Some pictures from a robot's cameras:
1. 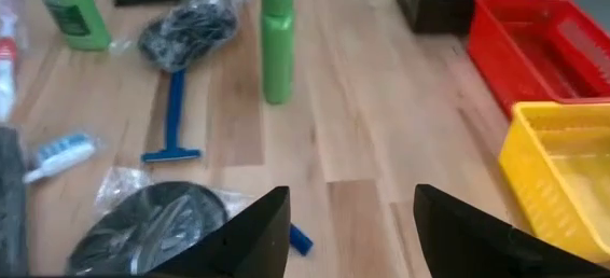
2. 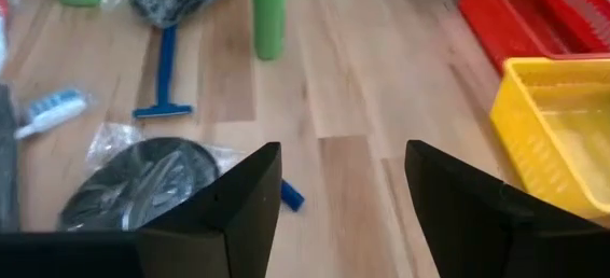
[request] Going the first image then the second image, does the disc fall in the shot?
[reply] No.
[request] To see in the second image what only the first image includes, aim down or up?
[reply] Up.
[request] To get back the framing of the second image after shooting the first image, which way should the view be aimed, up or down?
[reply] Down.
